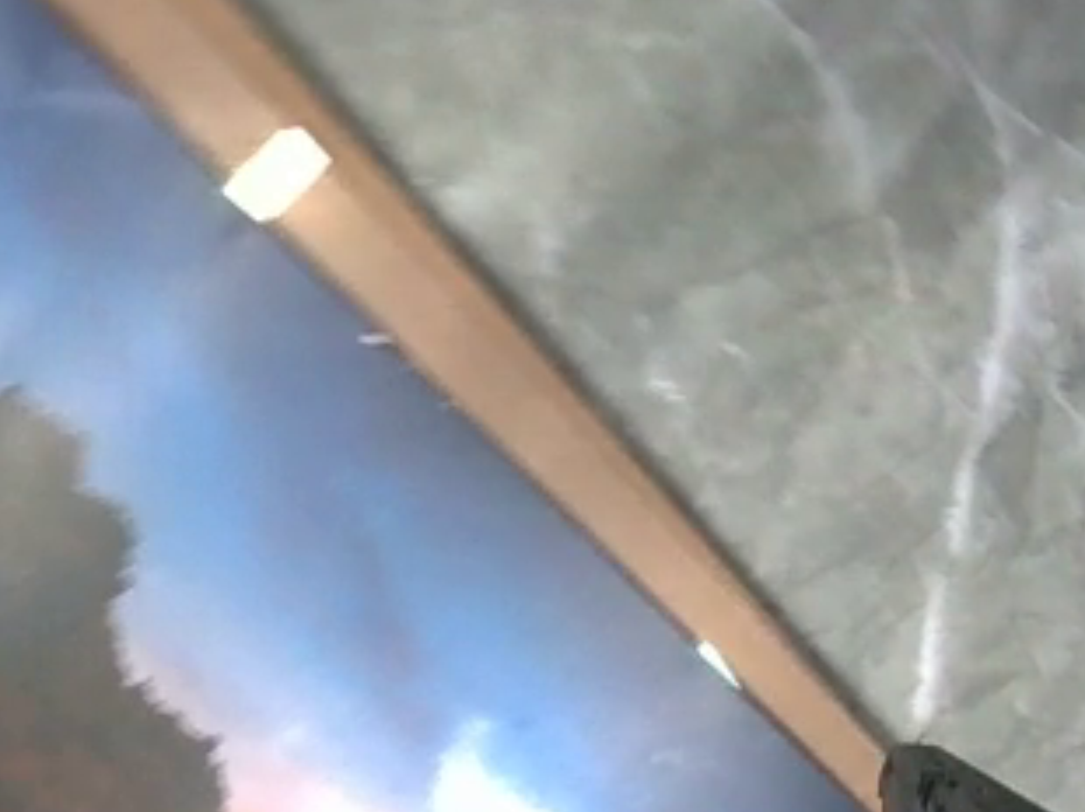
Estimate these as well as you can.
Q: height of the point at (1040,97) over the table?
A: roughly 0.0 cm
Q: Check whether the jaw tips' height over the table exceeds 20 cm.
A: no
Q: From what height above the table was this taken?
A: roughly 22.4 cm
